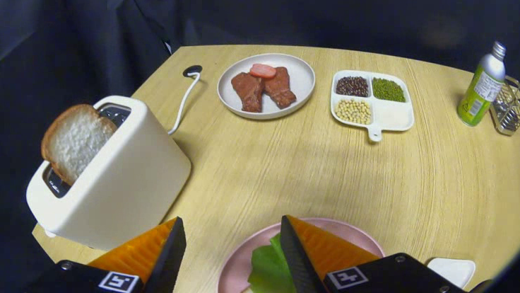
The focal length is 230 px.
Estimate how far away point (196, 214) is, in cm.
32.1
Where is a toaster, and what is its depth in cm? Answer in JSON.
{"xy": [100, 210], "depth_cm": 21.4}
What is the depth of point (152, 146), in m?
0.273
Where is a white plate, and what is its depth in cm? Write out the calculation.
Pixel: (301, 73)
Opposite edges: (217, 86), (314, 86)
Span in the image = 314 - 217 = 97 px
Real span ≈ 20.4 cm
Distance from the camera = focal length × real span / span in the image = 230 × 20.4 / 97 = 48.4 cm
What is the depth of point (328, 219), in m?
0.245
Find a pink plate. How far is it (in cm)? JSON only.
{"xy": [235, 272], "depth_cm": 23.0}
